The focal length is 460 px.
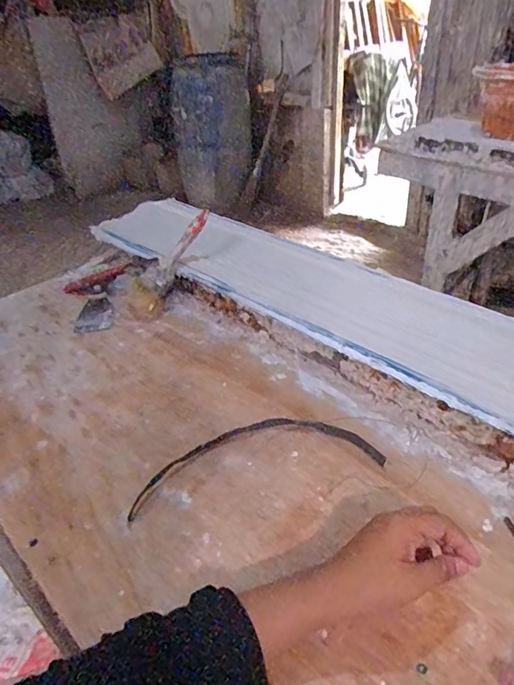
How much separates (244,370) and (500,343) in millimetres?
347

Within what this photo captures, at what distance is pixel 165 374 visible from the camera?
64.5cm

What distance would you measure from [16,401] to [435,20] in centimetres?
234.6

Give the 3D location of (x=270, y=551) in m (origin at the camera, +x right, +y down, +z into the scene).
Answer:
(0.013, 0.195, 0.442)

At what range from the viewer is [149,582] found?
421mm

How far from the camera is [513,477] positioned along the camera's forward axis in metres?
0.482

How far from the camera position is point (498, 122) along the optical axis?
1.202 metres

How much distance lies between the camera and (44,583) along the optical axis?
431 mm

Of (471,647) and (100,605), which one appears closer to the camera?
(471,647)

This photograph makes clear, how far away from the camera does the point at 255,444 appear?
1.748 feet

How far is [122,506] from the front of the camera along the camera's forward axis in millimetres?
475

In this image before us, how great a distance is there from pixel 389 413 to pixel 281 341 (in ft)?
0.631

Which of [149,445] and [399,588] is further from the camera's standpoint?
[149,445]

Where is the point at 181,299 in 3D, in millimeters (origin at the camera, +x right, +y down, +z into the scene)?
(-125, -71, 759)

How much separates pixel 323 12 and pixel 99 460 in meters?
2.647

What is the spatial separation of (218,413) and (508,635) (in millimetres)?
352

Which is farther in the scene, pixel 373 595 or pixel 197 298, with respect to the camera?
pixel 197 298

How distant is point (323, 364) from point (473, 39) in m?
1.906

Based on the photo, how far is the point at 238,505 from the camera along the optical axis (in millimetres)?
476

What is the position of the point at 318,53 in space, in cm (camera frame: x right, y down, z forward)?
(34.0, -160.1, 248.5)

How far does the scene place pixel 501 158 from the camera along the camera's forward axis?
1.232m

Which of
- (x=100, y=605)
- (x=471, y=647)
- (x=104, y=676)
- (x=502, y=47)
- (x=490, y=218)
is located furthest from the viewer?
(x=502, y=47)

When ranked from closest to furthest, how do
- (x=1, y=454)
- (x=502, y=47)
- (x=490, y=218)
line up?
(x=1, y=454), (x=490, y=218), (x=502, y=47)
